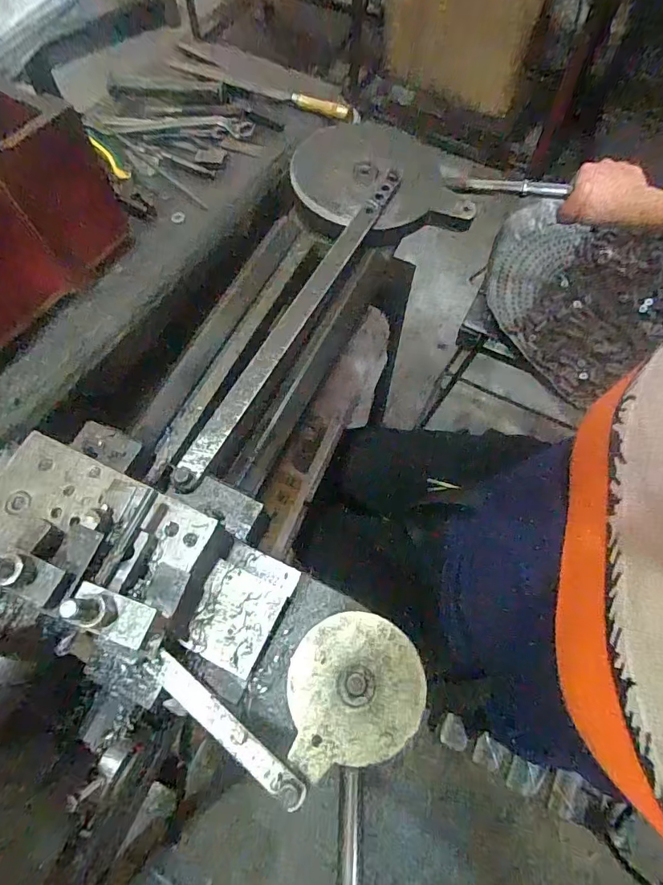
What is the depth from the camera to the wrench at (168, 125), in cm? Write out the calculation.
Edge pixels: (83, 123), (254, 126)
True size parallel to the image plane ≈ 24.2 cm
Apparent size = √((254 - 83)² + (126 - 123)²) = 171 px
Focal length ≈ 470 px
Distance from the camera = focal length · true size / apparent size = 470 · 24.2 / 171 = 66.5 cm
